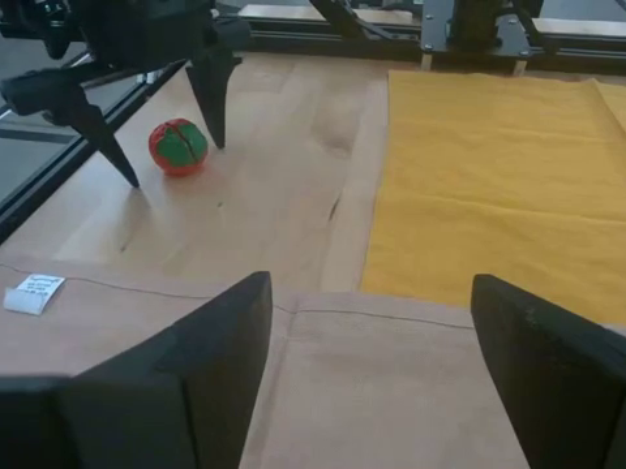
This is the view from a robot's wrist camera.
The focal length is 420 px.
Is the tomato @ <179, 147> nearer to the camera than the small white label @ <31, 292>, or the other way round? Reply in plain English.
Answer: Checking the small white label @ <31, 292> against the tomato @ <179, 147>, the one with less depth is the small white label.
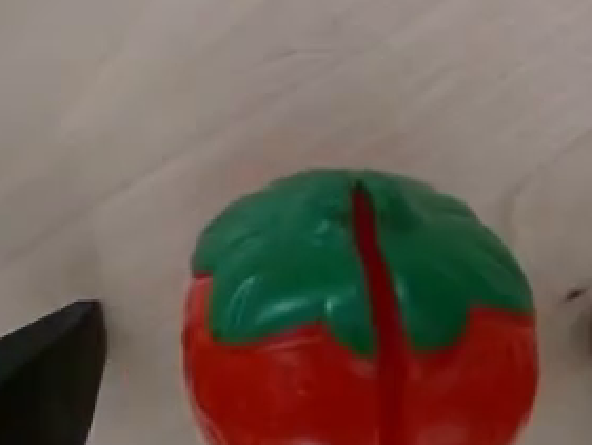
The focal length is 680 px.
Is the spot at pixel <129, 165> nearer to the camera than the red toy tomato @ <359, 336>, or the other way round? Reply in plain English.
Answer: Checking the red toy tomato @ <359, 336> against the spot at pixel <129, 165>, the one with less depth is the red toy tomato @ <359, 336>.
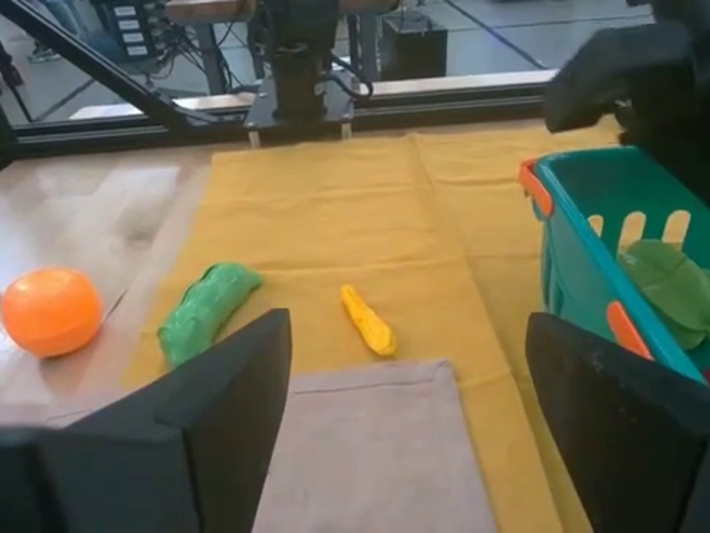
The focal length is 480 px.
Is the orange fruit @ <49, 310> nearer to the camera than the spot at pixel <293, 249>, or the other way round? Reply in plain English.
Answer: Checking the spot at pixel <293, 249> against the orange fruit @ <49, 310>, the one with less depth is the orange fruit @ <49, 310>.
